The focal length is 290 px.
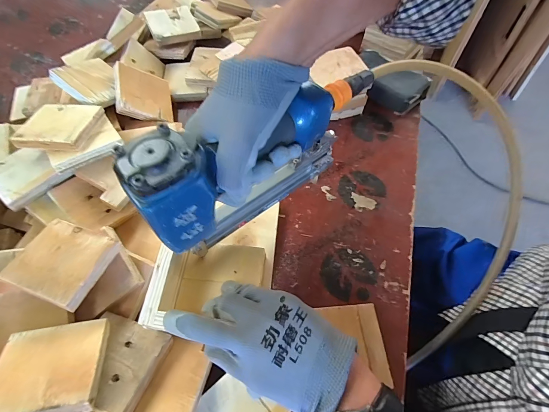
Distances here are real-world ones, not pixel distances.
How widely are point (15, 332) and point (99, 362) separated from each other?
0.339ft

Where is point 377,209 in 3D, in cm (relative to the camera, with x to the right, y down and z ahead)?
(14.7, 0.5, 43.7)

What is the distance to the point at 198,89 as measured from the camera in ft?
1.745

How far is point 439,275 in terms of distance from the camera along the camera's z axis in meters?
0.476

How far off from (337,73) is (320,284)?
32.6 centimetres

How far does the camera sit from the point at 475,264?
46.6 centimetres

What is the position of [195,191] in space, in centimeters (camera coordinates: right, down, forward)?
(-6.0, -1.1, 21.7)

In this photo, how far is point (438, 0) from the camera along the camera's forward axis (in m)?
0.229

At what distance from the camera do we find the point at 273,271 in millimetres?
389

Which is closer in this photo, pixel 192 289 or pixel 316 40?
pixel 316 40

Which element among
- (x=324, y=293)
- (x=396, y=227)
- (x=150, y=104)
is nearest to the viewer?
(x=324, y=293)

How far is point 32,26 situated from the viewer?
633 mm

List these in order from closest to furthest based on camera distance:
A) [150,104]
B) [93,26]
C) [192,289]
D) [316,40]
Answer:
[316,40], [192,289], [150,104], [93,26]

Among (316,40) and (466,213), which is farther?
(466,213)

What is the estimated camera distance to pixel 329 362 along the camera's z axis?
24.3 cm

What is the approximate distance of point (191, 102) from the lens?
541 mm

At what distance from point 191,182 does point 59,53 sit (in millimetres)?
645

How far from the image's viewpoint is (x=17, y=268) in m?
0.294

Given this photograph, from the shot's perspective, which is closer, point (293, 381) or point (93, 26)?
point (293, 381)

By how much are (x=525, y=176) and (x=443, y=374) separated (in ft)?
3.822

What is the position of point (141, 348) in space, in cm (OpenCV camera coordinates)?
(-14.1, 15.0, 30.1)

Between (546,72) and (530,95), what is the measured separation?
13.7 centimetres

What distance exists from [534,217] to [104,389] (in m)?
1.469
